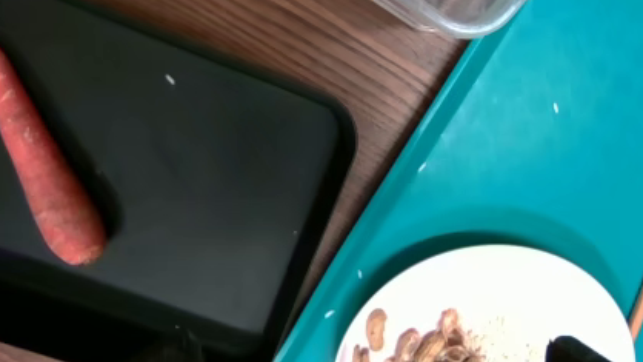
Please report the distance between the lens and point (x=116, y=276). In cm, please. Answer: 31.3
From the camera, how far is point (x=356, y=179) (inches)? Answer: 11.6
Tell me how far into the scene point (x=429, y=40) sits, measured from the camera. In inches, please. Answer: 10.8
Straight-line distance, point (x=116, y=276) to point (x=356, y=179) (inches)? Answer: 6.1
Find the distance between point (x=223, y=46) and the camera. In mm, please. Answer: 283
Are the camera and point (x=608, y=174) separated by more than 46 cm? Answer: Nope
